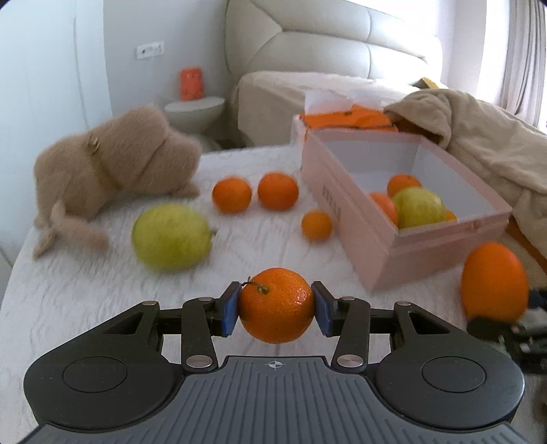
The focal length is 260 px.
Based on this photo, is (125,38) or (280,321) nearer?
(280,321)

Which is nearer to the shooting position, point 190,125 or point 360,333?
point 360,333

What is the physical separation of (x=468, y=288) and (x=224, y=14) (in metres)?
1.61

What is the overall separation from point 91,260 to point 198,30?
146.6 cm

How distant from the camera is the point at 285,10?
104.6 centimetres

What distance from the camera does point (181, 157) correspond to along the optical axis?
25.8 centimetres

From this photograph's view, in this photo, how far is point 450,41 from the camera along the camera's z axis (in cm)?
149.7

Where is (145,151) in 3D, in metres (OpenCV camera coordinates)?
(-0.135, -0.077, 0.235)

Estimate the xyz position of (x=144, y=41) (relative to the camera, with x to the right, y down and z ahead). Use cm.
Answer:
(-73.6, -104.5, 102.8)

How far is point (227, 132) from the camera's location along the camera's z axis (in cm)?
153.4

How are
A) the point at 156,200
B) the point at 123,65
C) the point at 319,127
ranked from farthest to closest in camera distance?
the point at 123,65
the point at 319,127
the point at 156,200

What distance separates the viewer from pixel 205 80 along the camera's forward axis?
1.31 meters

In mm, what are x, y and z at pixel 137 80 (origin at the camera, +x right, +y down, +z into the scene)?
(-802, -849, 1169)

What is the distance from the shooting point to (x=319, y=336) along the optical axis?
0.549 ft

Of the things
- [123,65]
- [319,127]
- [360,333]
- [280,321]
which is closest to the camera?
[360,333]

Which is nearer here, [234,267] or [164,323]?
[164,323]

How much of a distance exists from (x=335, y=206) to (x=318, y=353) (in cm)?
14.1

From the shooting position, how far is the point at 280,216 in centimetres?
27.2

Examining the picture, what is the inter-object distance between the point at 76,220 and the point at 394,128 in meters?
0.41

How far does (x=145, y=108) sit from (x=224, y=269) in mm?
186

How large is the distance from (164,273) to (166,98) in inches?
57.83

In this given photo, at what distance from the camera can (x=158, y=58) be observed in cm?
112.7

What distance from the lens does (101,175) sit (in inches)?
8.69
